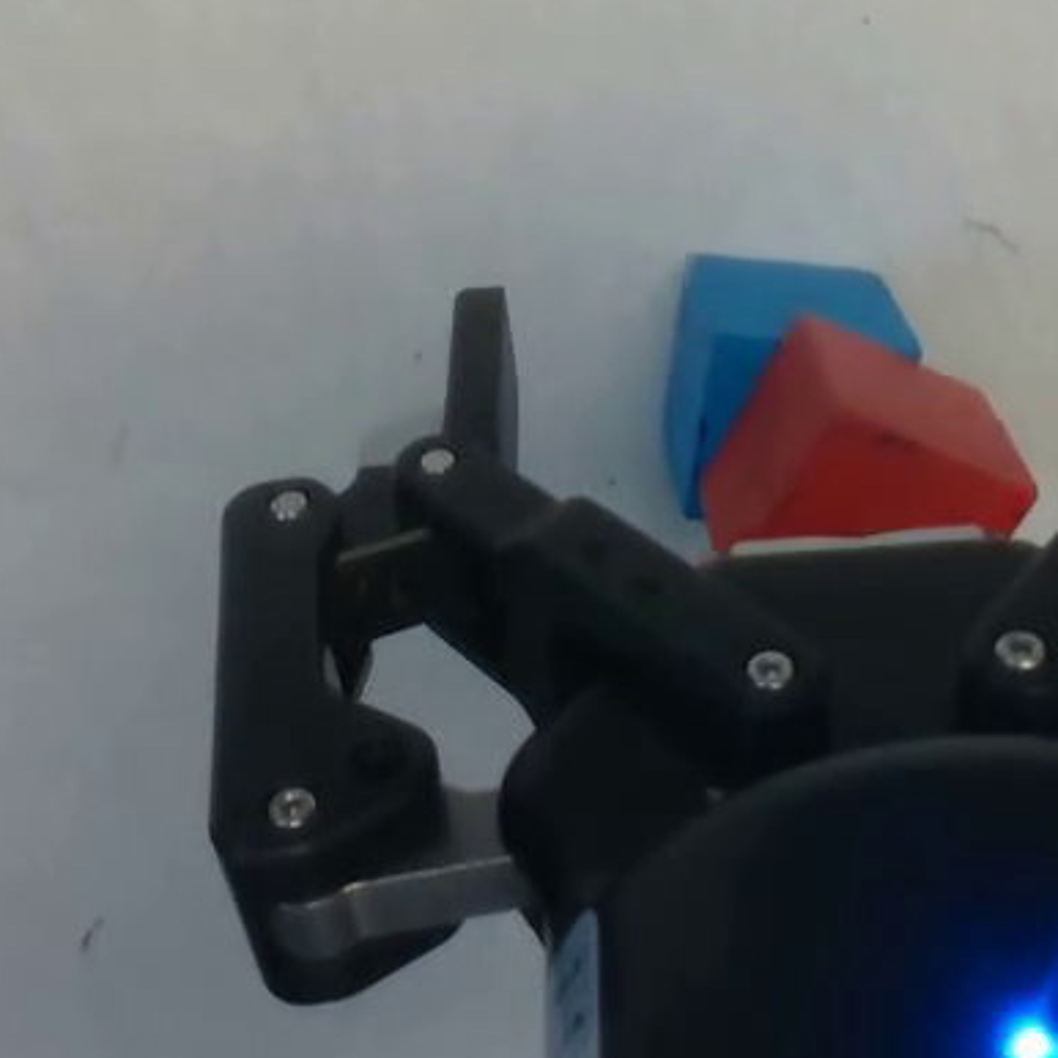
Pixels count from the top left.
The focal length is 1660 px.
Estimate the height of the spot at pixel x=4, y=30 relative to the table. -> 0.0 centimetres
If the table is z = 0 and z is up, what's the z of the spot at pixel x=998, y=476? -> 10.3 centimetres
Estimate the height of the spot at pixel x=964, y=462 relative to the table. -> 10.3 centimetres
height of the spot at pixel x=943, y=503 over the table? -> 10.3 centimetres
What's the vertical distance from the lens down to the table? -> 39.3 centimetres
